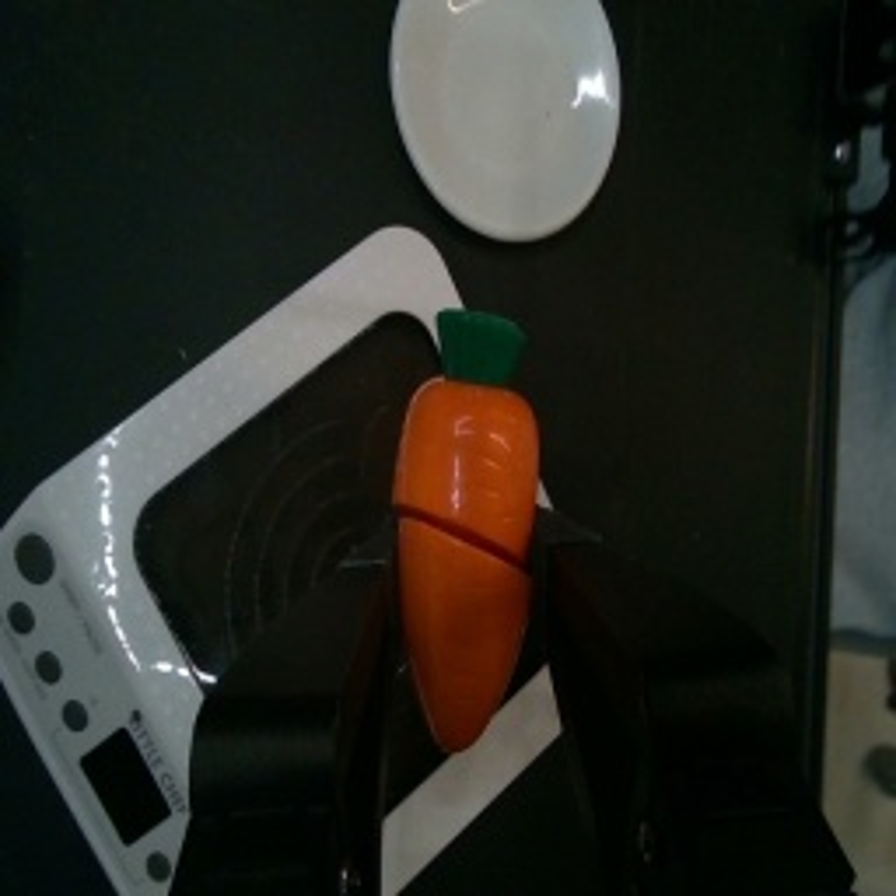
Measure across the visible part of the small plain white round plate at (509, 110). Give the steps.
Physical size ≈ 9.8 cm
Edges: (400, 120), (617, 120)
Size in the image = 617 - 400 = 217 px
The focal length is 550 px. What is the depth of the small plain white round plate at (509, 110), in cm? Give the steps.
Distance from the camera = focal length · physical size / size in the image = 550 · 9.8 / 217 = 24.8 cm
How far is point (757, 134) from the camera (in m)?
0.271
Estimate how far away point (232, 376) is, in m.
0.203
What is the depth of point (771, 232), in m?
0.273
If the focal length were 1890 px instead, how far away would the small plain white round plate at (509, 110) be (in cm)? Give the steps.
Distance from the camera = focal length · physical size / size in the image = 1890 · 9.8 / 217 = 85.4 cm
